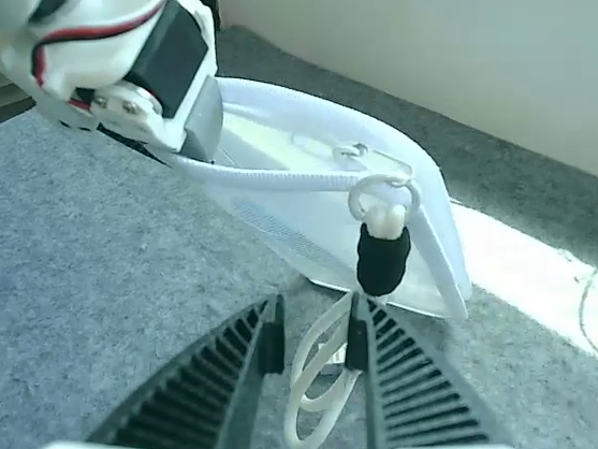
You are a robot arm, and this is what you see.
The point at (198, 103) appears at a camera distance of 17.8cm.
The camera's distance to the point at (522, 213) is greater than its distance to the point at (111, 103) by 25.0cm.
Looking through the camera, the point at (447, 124) is about 51.1cm away.
The distance from the camera to the point at (208, 264) comes out to 39.5cm.
